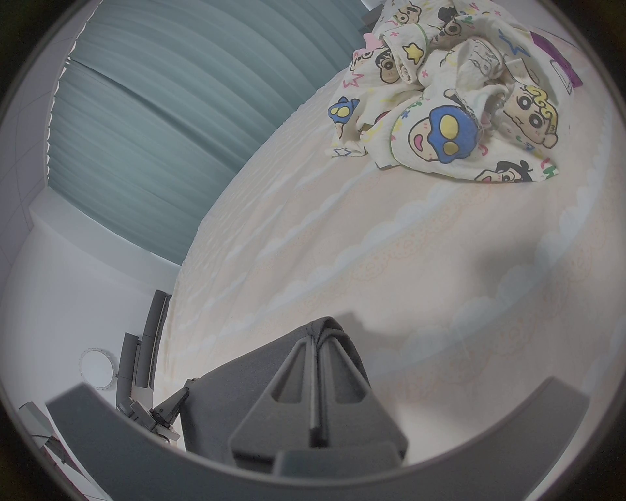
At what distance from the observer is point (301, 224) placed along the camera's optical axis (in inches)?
7.59

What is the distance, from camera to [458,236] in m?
0.081

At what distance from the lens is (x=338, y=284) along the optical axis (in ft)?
0.408

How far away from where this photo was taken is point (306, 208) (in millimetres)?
201

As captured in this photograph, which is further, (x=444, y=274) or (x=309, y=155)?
(x=309, y=155)

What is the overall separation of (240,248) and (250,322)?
0.515ft

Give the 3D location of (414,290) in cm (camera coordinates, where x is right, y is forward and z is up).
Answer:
(5.9, 8.7, -2.3)

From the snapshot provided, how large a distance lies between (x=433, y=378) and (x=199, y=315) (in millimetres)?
406

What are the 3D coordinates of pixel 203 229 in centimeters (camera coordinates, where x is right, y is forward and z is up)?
(-66.5, 92.1, 13.0)

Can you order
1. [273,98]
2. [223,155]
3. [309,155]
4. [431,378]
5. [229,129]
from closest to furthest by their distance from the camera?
[431,378] < [309,155] < [273,98] < [229,129] < [223,155]

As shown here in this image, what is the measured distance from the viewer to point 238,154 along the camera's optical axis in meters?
1.208

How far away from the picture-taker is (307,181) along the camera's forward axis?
232 mm

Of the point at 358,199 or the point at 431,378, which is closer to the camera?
the point at 431,378

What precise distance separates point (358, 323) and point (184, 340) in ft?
1.541

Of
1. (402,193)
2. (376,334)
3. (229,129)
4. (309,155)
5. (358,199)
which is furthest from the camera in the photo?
(229,129)

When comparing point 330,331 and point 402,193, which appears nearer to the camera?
point 330,331

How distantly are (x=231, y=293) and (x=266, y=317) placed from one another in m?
0.111

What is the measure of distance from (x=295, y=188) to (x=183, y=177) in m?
1.629

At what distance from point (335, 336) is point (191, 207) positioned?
1949 millimetres

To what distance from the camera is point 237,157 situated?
1226mm

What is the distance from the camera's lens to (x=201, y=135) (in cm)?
101.5

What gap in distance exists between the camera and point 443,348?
0.212 ft

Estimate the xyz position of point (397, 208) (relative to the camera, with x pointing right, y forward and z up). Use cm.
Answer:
(6.4, 11.7, 3.2)
